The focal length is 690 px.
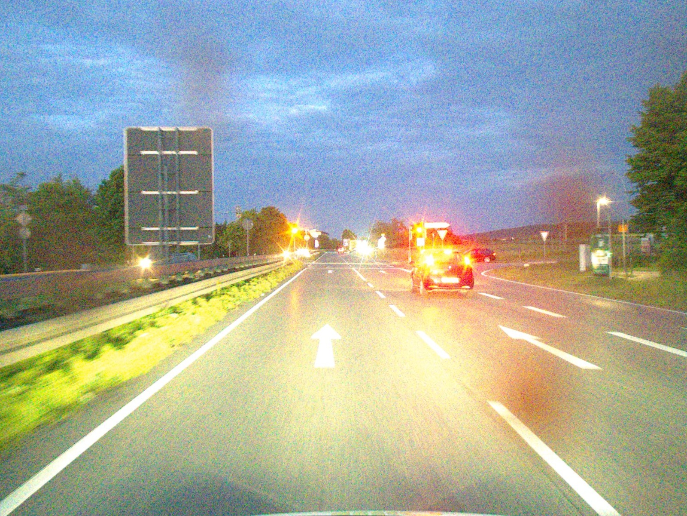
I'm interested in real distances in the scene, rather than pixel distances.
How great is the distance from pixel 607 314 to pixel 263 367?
33.9ft

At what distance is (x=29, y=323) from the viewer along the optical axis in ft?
25.3

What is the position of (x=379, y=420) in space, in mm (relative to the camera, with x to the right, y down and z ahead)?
(321, 1383, 6194)

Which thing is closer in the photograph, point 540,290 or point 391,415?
point 391,415

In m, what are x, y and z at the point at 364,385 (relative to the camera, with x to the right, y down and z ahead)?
(0.24, 1.35, 7.78)

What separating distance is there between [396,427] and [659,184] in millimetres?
47525

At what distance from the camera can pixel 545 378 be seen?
8.19m

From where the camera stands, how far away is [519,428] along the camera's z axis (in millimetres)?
5954

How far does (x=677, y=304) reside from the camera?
19.1 meters

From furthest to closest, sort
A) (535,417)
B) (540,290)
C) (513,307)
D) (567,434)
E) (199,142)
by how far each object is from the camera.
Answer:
(540,290) → (199,142) → (513,307) → (535,417) → (567,434)

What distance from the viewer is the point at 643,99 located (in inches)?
1950

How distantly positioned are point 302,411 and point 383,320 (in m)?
8.21

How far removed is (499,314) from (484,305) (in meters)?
2.67

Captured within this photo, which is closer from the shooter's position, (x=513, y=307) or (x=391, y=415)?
(x=391, y=415)

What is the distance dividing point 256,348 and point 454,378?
3.52 metres

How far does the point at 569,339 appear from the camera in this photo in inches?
461

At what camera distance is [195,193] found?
2039cm

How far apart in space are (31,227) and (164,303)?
1451 inches

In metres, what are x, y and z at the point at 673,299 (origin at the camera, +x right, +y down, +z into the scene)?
(10.11, 1.21, 21.16)

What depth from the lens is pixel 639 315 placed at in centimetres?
1610

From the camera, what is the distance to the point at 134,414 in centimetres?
629

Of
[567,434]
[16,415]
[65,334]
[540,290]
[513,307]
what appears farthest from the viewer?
[540,290]
